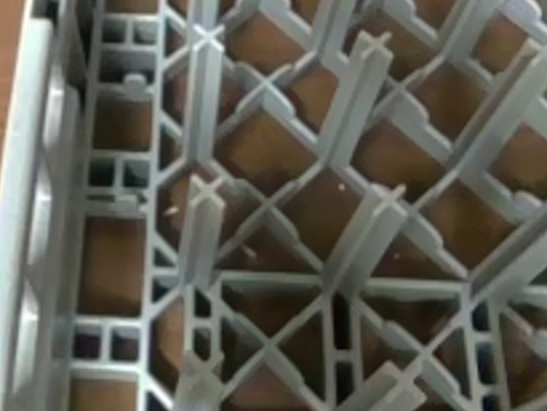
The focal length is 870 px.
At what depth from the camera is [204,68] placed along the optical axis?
0.936 ft

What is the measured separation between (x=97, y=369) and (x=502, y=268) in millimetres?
141

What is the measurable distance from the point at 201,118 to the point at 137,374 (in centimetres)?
9.3

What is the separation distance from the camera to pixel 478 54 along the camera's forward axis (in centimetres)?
38.6

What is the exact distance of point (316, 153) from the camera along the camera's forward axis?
351mm

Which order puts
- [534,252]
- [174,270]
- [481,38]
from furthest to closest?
[481,38] → [174,270] → [534,252]

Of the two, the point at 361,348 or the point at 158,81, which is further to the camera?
the point at 158,81

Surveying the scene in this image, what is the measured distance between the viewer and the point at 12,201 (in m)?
0.23

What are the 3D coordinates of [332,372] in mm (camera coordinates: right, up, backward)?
(19, -57, -310)

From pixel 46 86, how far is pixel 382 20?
0.18 m

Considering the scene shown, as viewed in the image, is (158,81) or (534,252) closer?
(534,252)

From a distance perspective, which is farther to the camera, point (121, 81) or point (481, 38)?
point (481, 38)

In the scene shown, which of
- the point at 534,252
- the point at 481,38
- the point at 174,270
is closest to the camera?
the point at 534,252

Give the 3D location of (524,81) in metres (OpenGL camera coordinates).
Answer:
(0.079, 0.041, -0.294)

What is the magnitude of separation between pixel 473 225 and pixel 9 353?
0.653 feet

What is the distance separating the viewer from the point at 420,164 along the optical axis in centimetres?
36.2

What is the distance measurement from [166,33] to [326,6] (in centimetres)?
7.0

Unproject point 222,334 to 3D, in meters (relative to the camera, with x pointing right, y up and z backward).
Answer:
(-0.019, -0.046, -0.316)

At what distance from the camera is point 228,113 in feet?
1.17

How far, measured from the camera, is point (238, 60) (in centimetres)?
36.9

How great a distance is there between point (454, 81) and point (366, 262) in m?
0.12

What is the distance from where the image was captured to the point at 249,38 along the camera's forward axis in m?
0.37

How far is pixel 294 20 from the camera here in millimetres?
369
